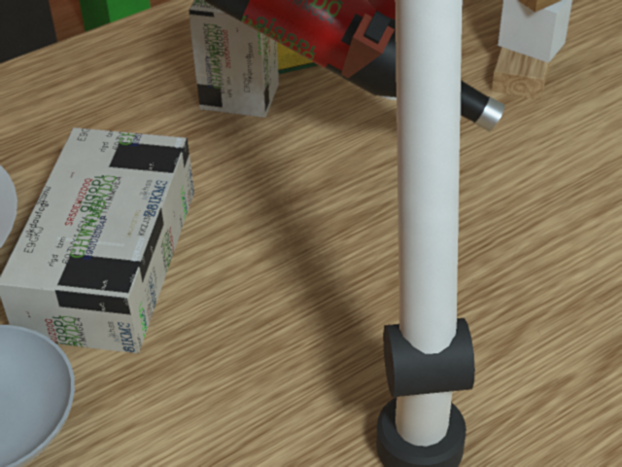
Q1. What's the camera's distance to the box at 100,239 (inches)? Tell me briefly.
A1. Depth: 39.3 inches.

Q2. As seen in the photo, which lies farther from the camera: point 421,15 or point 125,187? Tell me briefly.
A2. Farther: point 125,187

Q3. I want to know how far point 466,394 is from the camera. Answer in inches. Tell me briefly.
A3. Looks like 37.9 inches.

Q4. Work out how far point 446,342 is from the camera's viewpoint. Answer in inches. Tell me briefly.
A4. Somewhere near 32.0 inches.

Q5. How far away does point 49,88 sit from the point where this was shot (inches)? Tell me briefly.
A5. It's 50.5 inches away.

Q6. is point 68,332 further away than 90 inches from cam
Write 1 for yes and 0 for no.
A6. 0

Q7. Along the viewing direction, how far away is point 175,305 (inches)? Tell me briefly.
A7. Looks like 41.0 inches.

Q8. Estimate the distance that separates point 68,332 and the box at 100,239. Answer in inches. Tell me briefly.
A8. Somewhere around 3.5 inches.

